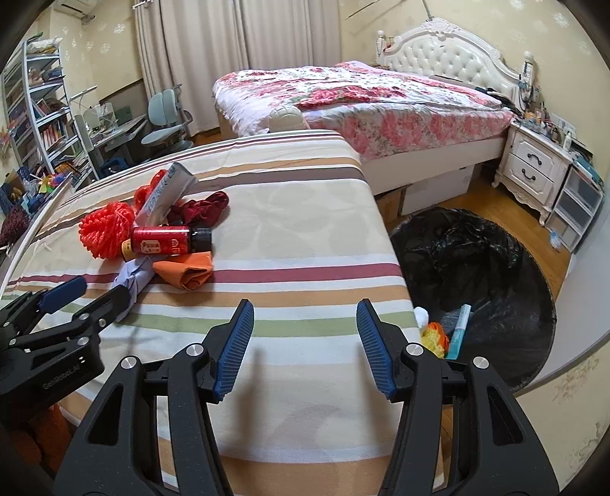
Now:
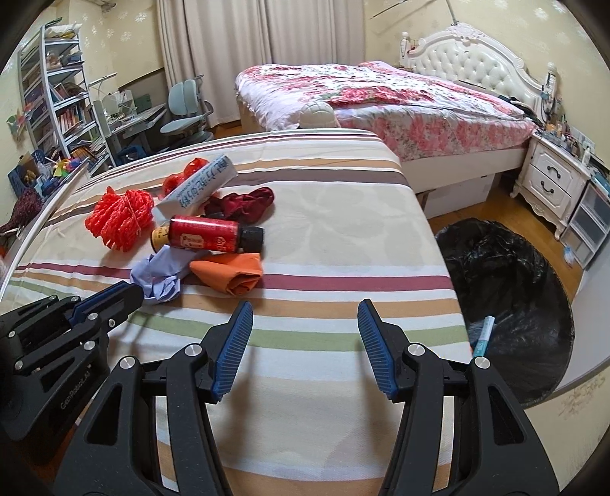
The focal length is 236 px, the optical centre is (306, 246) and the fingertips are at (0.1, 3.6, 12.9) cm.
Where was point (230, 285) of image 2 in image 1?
[182, 280]
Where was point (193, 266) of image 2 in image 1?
[156, 267]
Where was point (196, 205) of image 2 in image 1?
[160, 214]
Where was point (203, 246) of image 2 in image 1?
[160, 249]
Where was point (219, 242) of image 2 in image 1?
[173, 244]
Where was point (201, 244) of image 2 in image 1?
[158, 248]
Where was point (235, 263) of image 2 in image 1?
[189, 261]
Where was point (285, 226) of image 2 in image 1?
[237, 226]
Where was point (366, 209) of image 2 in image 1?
[315, 205]
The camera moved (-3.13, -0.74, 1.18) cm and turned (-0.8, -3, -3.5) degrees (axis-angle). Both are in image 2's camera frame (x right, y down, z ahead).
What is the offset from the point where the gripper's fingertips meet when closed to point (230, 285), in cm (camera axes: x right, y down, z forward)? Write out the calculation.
Same point in image 1: (182, 280)
Lens distortion: too large to triangulate
Depth by eye ≈ 13.9 cm
Right of the camera ≈ -4.7 cm
Down from the camera ≈ 2.4 cm
Offset = (right, down, depth) - fingertips = (-4.7, 2.4, 13.9) - (0.1, 3.6, 12.9) = (-4.8, -1.2, 1.0) cm
Between the fingers? maybe
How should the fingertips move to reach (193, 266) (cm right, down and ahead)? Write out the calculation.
Same point in image 1: (156, 267)
Lens distortion: too large to triangulate
Depth by eye ≈ 15.0 cm
Right of the camera ≈ -7.8 cm
Down from the camera ≈ 1.4 cm
Offset = (right, down, depth) - fingertips = (-7.8, 1.4, 15.0) - (0.1, 3.6, 12.9) = (-7.9, -2.2, 2.1) cm
Between the fingers? no
